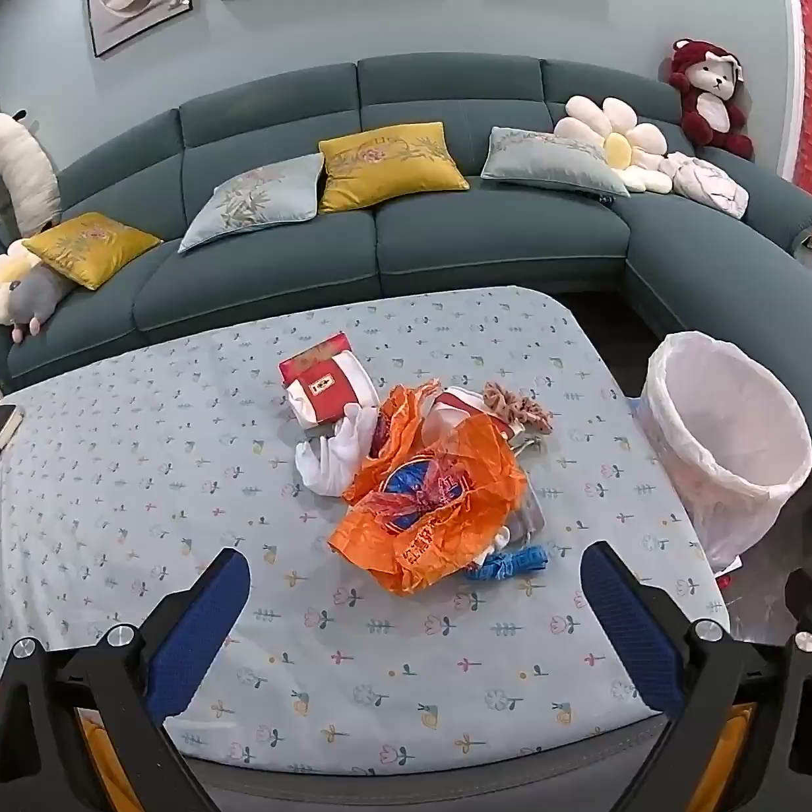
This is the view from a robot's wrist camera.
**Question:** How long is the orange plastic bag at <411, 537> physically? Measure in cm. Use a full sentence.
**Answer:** In real life, the orange plastic bag at <411, 537> is about 13.8 cm long.

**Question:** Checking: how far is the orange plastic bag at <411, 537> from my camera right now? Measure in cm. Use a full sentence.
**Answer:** The camera is separated from the orange plastic bag at <411, 537> by 28.1 cm.

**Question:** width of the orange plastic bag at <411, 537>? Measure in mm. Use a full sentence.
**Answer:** Side to side, the width of the orange plastic bag at <411, 537> is about 90 mm.

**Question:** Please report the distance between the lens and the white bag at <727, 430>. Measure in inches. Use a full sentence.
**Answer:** Along the camera's viewing axis, the white bag at <727, 430> is 18.9 in out.

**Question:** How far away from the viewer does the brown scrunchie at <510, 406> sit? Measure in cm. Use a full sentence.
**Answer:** Measured from the camera, the brown scrunchie at <510, 406> is 36.8 cm away.

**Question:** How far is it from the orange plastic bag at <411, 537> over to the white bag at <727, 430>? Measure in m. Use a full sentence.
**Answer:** As the crow flies, the orange plastic bag at <411, 537> to the white bag at <727, 430> is 0.525 m.

